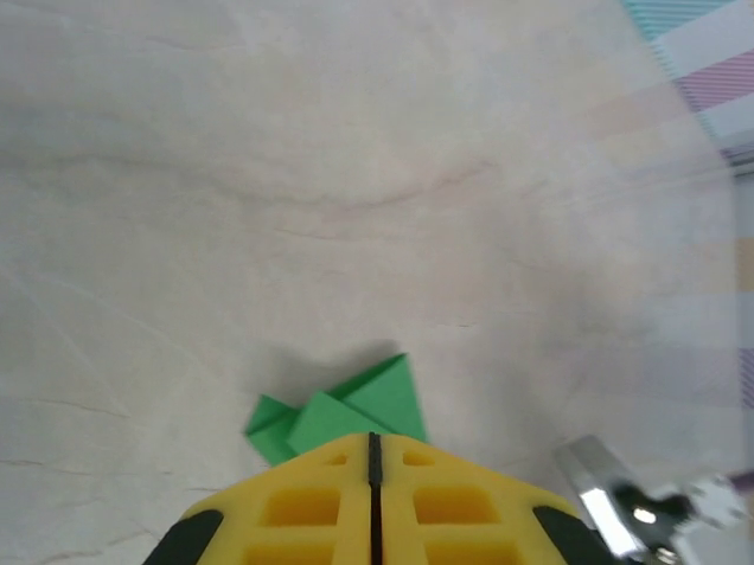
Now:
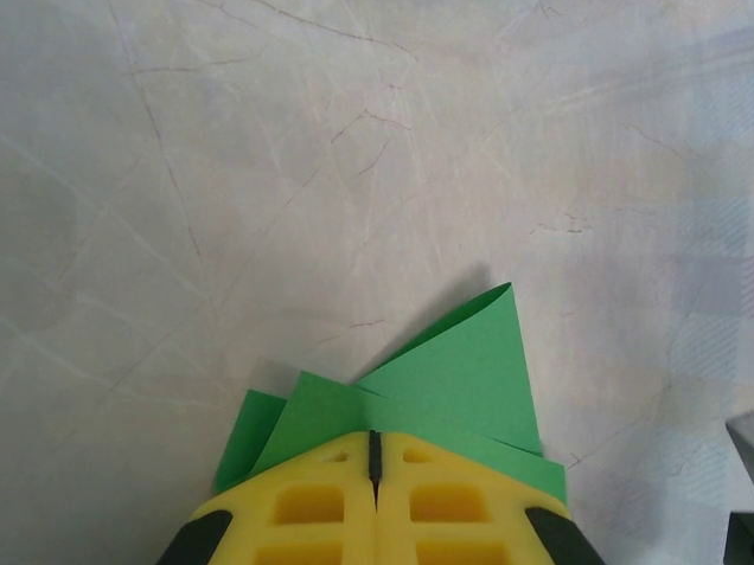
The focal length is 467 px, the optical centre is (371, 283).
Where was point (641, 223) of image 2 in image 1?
[523, 321]
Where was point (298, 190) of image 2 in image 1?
[296, 306]
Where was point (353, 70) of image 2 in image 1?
[325, 250]
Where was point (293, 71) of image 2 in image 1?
[297, 254]
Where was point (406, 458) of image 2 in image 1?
on the gripper
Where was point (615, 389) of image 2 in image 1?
[506, 432]
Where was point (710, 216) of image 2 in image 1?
[596, 315]
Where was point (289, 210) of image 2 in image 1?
[292, 315]
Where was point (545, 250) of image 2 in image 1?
[442, 337]
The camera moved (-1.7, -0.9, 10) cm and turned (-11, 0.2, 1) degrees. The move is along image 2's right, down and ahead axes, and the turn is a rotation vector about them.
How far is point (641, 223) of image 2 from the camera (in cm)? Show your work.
Match in image 1: (523, 321)
Lens distortion: small
Corrected for the turn = (523, 321) rotated by (11, -0.2, -1) degrees = (522, 228)
Parallax in x = 522 - 641 = -119 px
Pixels from centre = 522 - 371 = 151 px
Depth = (focal length * move right - pixels from centre * move ahead) / parallax = (467 * (-1.7) - 151 * 10) / (-119) = (-793.9 - 1510) / (-119) = -2303.9 / (-119) = 19.4 cm
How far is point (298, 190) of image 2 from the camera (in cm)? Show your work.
Match in image 1: (296, 306)
Lens distortion: small
Corrected for the turn = (296, 306) rotated by (11, -0.2, -1) degrees = (293, 217)
Parallax in y = 217 - 190 = 27 px
Pixels from centre = 217 - 283 = -66 px
Depth = (focal length * move down - pixels from centre * move ahead) / parallax = (467 * (-0.9) - (-66) * 10) / 27 = (-420.3 - (-660)) / 27 = 239.7 / 27 = 8.9 cm
